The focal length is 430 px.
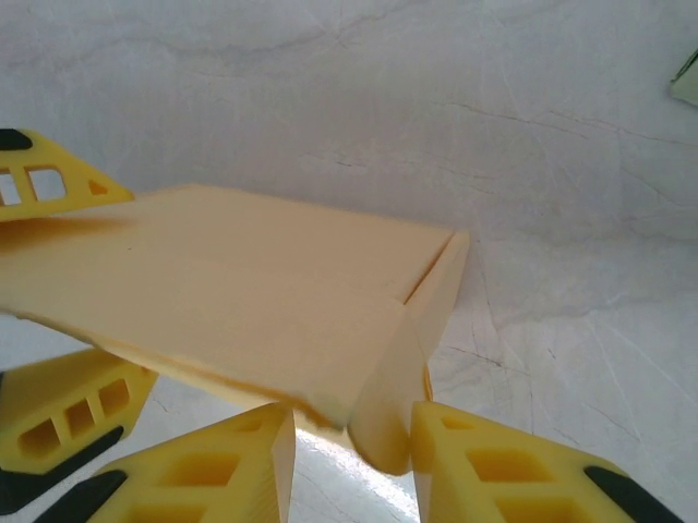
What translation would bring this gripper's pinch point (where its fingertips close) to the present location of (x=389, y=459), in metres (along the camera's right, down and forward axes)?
(0.009, 0.011, 0.007)

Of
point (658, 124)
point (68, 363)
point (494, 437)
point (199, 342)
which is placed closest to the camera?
point (494, 437)

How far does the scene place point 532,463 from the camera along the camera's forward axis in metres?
0.067

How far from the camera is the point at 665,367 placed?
0.176 m

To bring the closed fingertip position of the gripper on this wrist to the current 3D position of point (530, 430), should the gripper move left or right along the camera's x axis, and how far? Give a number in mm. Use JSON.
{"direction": "right", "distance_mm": 83}

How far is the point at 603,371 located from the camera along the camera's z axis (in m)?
0.184

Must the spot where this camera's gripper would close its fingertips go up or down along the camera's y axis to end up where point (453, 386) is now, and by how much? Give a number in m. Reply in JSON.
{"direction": "down", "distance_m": 0.024}

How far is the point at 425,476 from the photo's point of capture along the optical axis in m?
0.078

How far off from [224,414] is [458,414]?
0.639 ft

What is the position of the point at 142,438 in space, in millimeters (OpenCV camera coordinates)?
(-124, 109, 262)

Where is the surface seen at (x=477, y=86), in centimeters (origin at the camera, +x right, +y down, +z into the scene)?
(6.5, -8.6, 20.8)

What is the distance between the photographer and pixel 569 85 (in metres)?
0.194

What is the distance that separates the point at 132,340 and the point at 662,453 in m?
0.205

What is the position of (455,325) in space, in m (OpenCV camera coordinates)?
(0.053, 0.030, 0.205)

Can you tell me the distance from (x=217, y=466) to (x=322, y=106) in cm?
20.3

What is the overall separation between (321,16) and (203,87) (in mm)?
83

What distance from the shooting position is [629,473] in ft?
0.585

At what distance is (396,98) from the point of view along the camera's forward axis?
221 mm

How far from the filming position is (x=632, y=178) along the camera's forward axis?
184mm

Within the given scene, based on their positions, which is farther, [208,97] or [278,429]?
[208,97]

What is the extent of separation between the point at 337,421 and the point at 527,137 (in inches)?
6.68

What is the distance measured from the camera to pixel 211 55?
26.2 centimetres

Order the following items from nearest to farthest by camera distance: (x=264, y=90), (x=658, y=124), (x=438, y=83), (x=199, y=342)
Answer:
(x=199, y=342), (x=658, y=124), (x=438, y=83), (x=264, y=90)

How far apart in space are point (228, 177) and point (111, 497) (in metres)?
0.215

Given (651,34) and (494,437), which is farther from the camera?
(651,34)

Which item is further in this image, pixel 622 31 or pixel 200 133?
pixel 200 133

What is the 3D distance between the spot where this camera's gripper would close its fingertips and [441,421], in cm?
2.2
